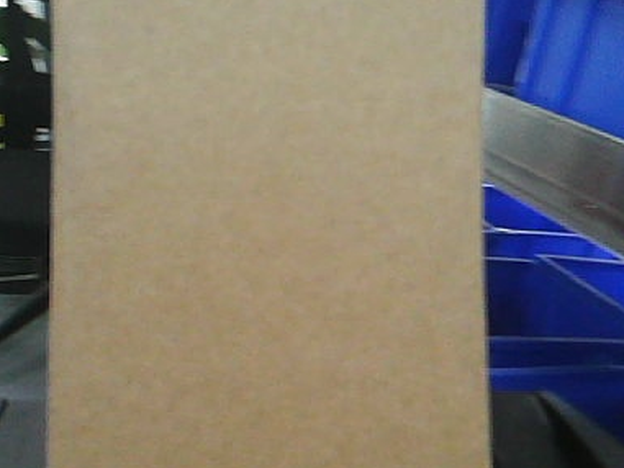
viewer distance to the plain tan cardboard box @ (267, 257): 3.3 inches
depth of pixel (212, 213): 3.3 inches
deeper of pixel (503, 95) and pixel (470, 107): pixel (503, 95)
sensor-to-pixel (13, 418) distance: 3.8 inches
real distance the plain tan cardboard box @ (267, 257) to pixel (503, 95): 38.8 inches
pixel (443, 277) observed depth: 3.3 inches
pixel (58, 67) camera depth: 3.6 inches
